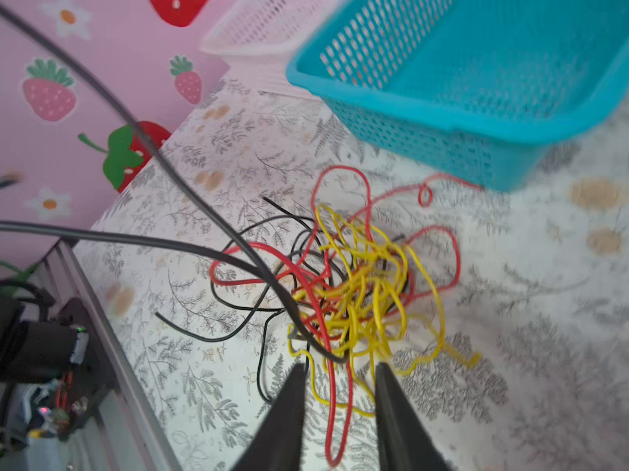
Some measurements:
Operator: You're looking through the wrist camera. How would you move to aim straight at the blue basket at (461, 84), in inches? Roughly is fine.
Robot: Adjust 6 inches right and 4 inches up.
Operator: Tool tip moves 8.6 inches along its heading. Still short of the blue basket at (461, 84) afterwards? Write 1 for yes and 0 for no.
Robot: 1
